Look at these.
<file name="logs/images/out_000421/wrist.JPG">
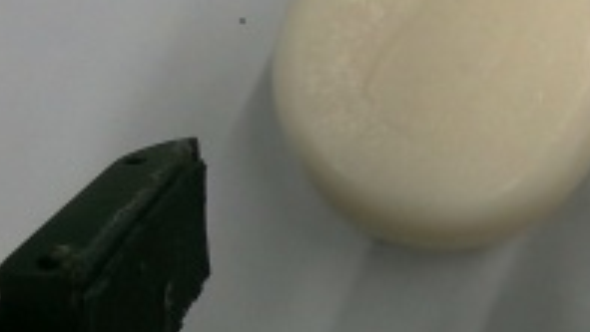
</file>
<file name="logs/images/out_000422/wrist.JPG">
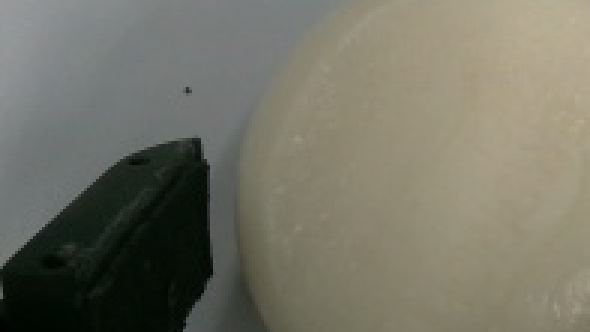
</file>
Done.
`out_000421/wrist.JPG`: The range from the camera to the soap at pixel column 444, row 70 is 11.0 centimetres.
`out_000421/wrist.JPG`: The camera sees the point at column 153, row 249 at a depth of 8.2 centimetres.
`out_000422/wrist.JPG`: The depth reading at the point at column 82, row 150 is 12.9 centimetres.
